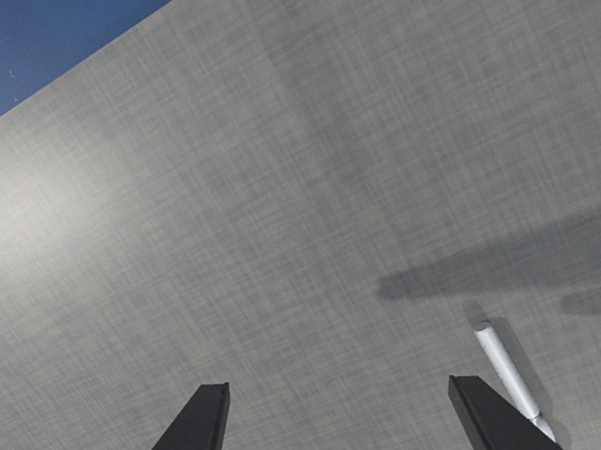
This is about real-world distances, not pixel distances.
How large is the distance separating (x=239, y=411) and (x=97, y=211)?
0.092 metres

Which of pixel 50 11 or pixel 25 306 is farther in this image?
pixel 25 306

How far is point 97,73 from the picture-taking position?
15.8cm

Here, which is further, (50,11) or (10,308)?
(10,308)

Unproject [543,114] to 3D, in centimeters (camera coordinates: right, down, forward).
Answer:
(7.0, -3.2, 14.4)

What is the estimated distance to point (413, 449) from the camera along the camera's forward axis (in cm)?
18.7

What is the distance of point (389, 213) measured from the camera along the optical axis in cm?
15.9

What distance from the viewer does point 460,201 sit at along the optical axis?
0.155 meters

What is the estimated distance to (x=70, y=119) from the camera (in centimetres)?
16.4

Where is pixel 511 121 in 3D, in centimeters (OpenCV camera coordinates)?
(6.2, -3.0, 14.5)

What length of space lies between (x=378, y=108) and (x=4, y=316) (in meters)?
0.162

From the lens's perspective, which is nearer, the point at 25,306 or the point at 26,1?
the point at 26,1

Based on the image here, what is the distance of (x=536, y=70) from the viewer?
0.140 metres

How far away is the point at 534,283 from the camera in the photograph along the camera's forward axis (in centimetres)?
16.0

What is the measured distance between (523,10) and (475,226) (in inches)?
2.49

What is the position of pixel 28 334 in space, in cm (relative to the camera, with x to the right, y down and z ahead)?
(-10.7, 4.3, 19.5)

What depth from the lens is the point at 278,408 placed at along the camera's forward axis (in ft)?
0.622

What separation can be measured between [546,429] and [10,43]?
0.222m

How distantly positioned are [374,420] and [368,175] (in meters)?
0.093

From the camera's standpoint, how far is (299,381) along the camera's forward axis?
184mm
